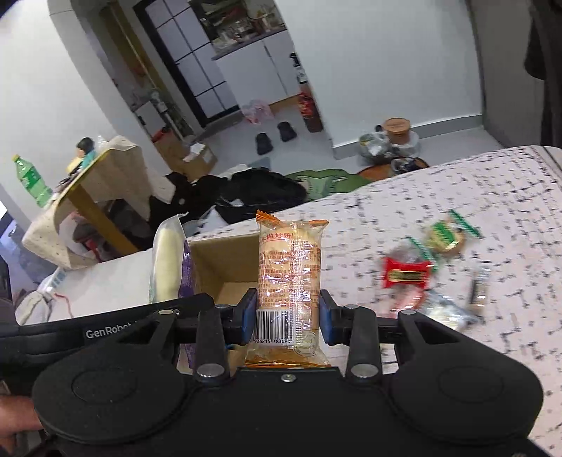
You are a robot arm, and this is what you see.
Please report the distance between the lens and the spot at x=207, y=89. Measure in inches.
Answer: 106.3 in.
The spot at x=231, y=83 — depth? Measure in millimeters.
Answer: 2190 mm.
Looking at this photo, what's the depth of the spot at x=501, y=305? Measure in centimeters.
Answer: 21.5 cm.
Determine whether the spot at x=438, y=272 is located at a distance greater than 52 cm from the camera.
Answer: No.
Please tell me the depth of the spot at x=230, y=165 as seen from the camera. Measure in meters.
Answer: 1.894 m.
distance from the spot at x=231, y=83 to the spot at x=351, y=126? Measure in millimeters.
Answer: 1535 mm.
